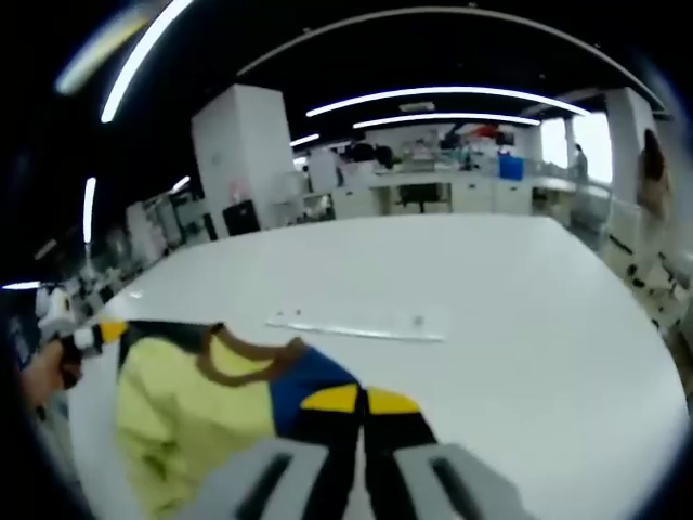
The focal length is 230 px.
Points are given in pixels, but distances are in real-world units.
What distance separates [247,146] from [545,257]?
9.523ft

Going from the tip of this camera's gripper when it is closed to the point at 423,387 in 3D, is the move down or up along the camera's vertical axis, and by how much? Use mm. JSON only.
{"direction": "down", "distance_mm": 58}

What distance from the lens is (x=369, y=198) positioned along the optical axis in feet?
6.964

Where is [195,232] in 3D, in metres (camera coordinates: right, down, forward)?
(-4.146, -1.255, 4.743)

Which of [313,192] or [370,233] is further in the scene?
[313,192]

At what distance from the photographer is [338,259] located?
0.562 m

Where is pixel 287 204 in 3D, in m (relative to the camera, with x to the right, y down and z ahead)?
(-0.870, -0.977, 2.702)

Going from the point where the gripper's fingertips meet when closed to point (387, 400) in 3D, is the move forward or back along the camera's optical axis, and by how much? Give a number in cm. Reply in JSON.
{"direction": "back", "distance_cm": 3.3}

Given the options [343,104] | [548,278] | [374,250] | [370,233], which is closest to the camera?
[548,278]

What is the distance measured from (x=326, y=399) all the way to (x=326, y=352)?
0.664ft

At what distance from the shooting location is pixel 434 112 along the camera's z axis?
461.2cm

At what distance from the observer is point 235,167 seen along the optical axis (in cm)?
224.8

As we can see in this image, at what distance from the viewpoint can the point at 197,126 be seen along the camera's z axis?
2.037 meters

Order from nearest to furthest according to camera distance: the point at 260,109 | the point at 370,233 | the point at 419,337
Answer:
the point at 419,337
the point at 370,233
the point at 260,109

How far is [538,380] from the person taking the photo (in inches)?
6.79

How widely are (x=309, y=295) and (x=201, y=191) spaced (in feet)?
10.735

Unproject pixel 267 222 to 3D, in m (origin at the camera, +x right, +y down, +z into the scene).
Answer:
(-1.084, -0.719, 2.607)

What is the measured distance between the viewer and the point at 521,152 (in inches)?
163.92

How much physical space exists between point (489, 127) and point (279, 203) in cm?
586.3

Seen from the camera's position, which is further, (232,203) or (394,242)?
(232,203)

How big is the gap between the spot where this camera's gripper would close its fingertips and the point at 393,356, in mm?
146

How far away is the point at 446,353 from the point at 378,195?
2.268m

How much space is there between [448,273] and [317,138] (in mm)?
6334

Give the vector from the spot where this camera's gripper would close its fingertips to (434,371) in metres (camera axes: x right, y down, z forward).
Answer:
(0.078, 0.046, 0.104)

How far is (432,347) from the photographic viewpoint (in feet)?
0.866

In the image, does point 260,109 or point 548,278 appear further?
point 260,109

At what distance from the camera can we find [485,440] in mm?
143
